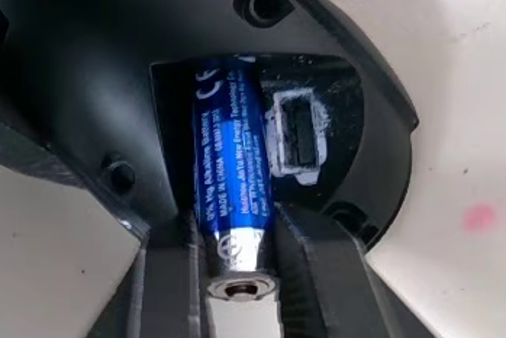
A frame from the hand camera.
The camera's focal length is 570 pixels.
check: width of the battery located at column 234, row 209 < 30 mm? Yes.
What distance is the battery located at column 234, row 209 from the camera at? 98 mm.
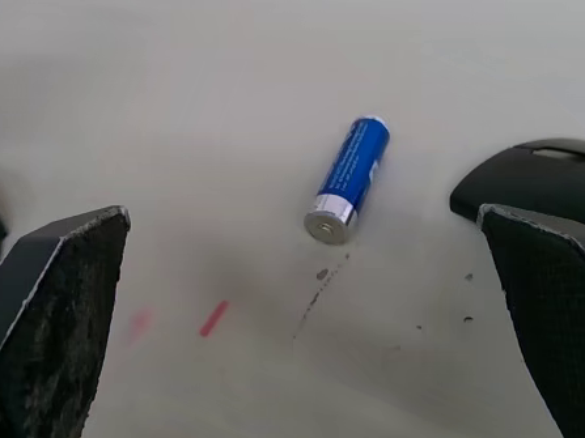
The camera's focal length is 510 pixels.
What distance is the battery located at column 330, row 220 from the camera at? 148 mm.
